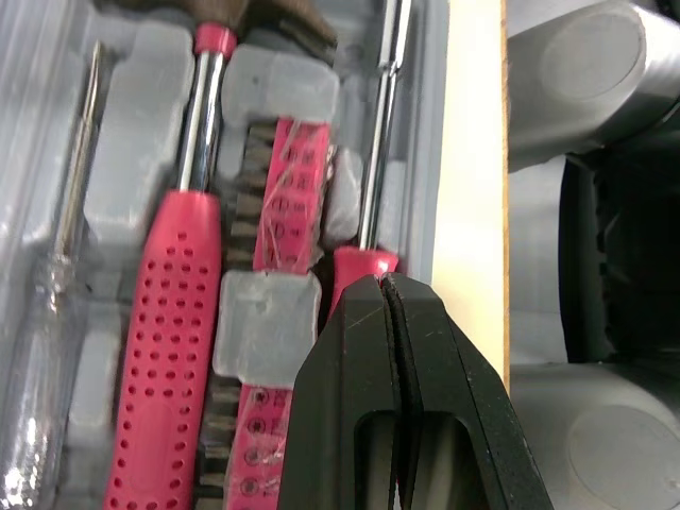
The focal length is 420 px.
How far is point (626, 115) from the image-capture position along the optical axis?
0.25m

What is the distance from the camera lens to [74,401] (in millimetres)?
107

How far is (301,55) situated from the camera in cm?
13.7

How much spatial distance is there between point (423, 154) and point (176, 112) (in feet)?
0.25

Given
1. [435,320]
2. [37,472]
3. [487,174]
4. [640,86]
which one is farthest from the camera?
[640,86]

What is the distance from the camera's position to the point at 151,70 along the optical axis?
122mm

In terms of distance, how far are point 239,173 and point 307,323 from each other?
4.9 centimetres

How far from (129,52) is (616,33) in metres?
0.26

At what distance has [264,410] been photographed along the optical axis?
0.363ft

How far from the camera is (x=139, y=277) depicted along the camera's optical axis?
0.11m

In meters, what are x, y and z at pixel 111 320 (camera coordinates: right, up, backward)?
(-0.064, -0.019, -0.113)

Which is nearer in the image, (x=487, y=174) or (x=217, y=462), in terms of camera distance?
(x=217, y=462)

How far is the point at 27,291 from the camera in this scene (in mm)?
105

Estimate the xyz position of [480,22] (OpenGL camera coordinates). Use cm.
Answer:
(5.4, 9.1, -16.5)

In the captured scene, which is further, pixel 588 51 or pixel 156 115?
pixel 588 51

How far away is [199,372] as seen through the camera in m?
0.11

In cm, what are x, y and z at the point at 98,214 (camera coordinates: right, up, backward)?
(-6.8, 1.0, -11.2)

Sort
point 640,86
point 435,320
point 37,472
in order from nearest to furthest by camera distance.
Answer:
point 435,320
point 37,472
point 640,86

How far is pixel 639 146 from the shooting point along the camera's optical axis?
0.28m

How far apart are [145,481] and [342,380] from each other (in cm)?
7.2

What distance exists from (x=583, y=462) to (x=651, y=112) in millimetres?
210

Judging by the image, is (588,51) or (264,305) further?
(588,51)

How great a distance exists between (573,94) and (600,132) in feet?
0.10
